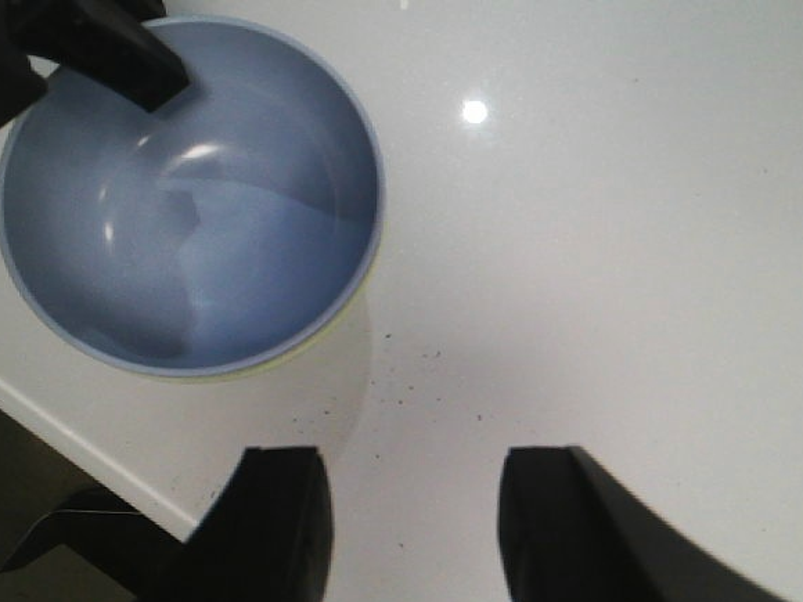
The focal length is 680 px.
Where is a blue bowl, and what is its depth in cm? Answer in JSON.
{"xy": [188, 194], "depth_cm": 30.3}
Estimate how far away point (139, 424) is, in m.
0.294
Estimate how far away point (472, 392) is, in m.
0.297
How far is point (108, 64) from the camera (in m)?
0.231
